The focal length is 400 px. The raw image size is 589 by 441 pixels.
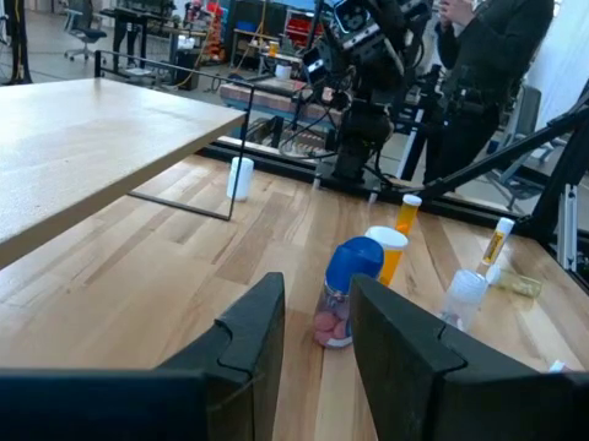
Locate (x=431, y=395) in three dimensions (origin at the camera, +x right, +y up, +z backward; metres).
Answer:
(0.021, -0.027, -0.062)

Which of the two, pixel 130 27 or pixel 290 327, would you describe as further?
pixel 130 27

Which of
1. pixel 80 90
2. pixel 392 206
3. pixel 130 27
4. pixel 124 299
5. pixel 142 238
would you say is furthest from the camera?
pixel 130 27

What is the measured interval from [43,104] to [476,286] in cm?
42.9

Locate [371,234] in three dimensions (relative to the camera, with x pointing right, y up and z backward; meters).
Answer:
(0.083, -0.015, -0.435)

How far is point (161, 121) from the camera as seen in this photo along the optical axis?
35.8 centimetres

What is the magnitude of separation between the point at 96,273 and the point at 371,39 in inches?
17.69

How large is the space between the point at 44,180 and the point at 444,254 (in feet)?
1.728

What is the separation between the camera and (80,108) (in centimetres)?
34.0

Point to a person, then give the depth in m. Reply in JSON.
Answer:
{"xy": [495, 61], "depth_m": 1.453}

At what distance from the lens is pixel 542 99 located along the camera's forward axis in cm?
386.7

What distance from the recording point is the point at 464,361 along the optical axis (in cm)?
6.1

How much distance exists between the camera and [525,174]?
3133 mm

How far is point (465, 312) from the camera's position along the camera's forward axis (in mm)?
407

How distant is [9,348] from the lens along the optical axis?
0.897 feet

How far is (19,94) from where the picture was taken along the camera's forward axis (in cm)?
34.3

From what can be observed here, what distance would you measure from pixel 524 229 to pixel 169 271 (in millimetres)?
645

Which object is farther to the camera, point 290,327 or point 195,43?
point 195,43
